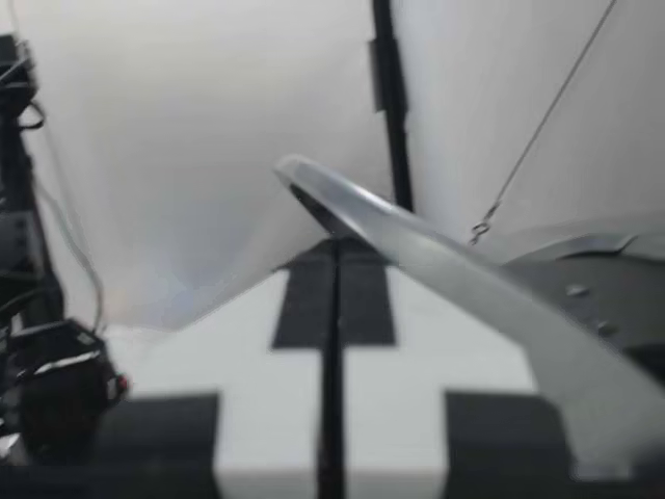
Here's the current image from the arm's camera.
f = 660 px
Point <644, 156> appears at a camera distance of 44.5 centimeters.
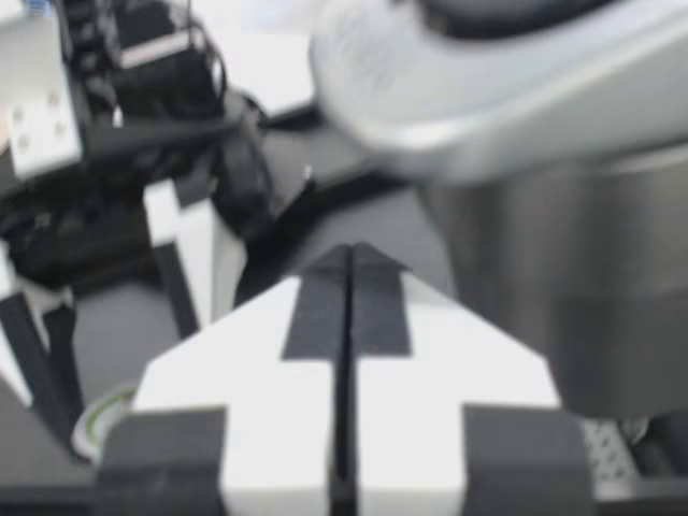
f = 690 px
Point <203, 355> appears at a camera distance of 7.6 centimeters.
